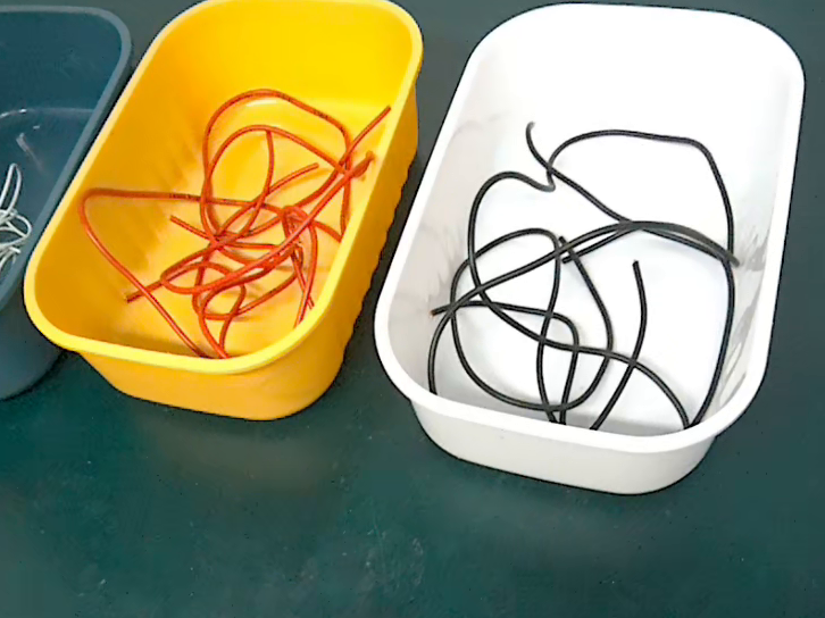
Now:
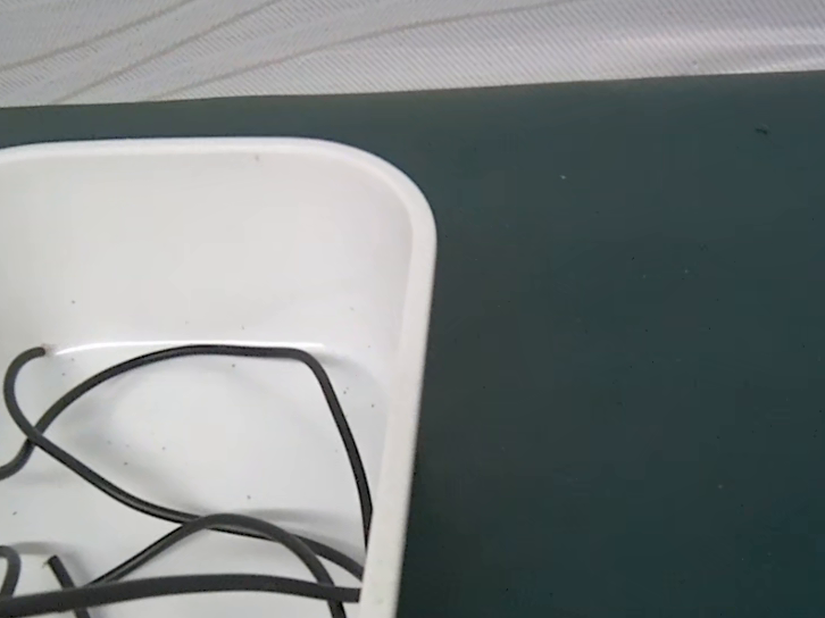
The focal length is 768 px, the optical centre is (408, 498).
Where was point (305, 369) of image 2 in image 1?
[696, 151]
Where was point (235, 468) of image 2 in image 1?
[651, 201]
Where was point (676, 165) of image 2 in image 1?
out of view
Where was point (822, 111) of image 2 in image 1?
out of view
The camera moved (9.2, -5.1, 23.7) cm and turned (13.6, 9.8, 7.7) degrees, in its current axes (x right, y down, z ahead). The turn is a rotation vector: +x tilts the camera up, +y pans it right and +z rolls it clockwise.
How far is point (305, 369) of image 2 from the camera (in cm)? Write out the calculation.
Same point in image 1: (696, 151)
Lens distortion: small, but non-square pixels can throw off triangulation
Estimated depth ~ 23.9 cm
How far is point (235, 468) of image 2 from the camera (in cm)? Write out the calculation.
Same point in image 1: (651, 201)
Lens distortion: small, but non-square pixels can throw off triangulation
Estimated depth ~ 22.3 cm
